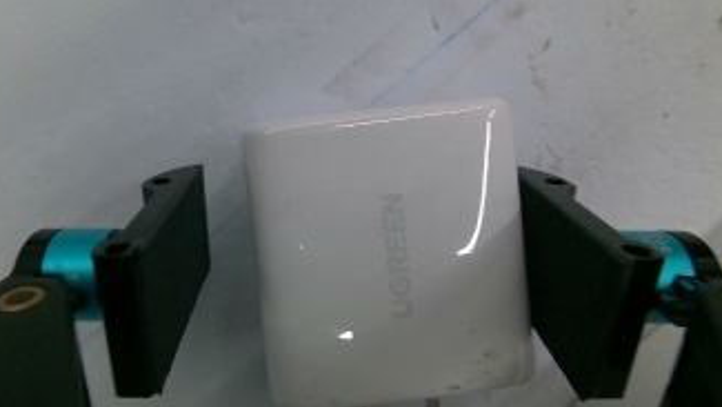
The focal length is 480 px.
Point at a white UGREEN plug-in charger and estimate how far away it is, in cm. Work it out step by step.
Position in the image: (385, 185)
Edge pixels: (375, 112), (405, 399)
Apparent size = √((405 − 375)² + (399 − 112)²) = 289 px
True size ≈ 4.8 cm
Distance = focal length × true size ÷ apparent size = 480 × 4.8 ÷ 289 = 8.0 cm
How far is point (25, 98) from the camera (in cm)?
10.3
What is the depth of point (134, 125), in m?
0.10
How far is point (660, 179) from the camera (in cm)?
10.8
